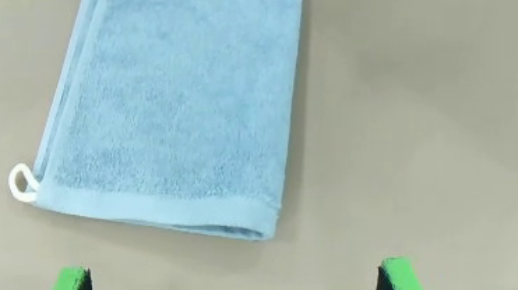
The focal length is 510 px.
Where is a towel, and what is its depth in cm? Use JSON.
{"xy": [187, 60], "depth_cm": 36.9}
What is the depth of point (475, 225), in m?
0.321
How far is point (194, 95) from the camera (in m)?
0.359
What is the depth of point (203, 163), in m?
0.339
